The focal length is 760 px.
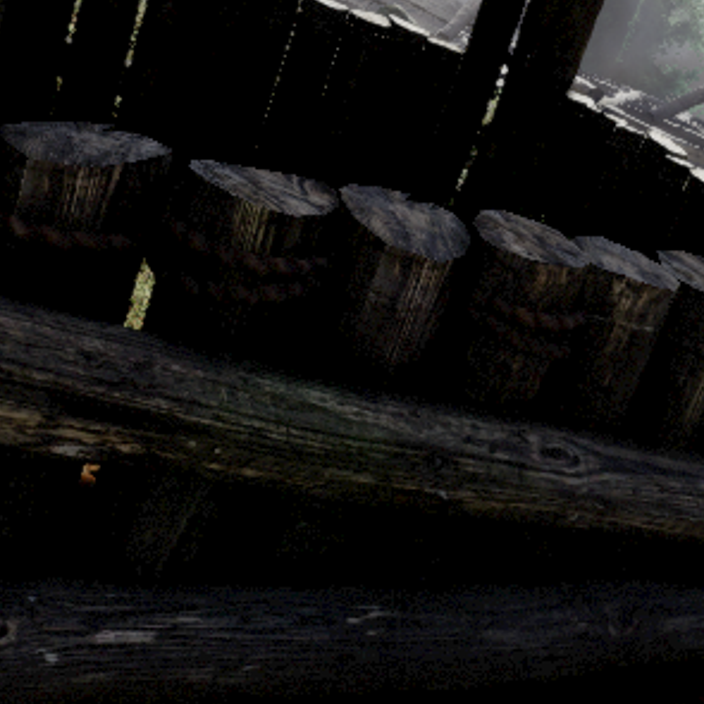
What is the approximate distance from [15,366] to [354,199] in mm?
668

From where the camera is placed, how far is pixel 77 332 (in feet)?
4.38

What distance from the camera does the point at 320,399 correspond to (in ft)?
4.85

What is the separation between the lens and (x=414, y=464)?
155 centimetres

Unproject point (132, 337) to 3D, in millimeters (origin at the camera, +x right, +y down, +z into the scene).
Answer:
(-361, -37, 1383)

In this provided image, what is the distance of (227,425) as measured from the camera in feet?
4.61

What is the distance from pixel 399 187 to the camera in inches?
203

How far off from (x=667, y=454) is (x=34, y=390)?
4.66ft

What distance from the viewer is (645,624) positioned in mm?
2060

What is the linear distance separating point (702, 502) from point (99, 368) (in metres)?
1.45

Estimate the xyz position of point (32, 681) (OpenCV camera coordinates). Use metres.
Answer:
(-0.55, 0.56, 1.59)

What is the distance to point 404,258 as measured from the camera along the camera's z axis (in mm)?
1466

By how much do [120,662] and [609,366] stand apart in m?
1.15

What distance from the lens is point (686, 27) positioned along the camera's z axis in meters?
30.7

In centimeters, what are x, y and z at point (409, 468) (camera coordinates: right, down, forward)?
(12, 22, 155)

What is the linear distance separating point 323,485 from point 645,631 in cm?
109

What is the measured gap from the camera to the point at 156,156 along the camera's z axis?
1.43m
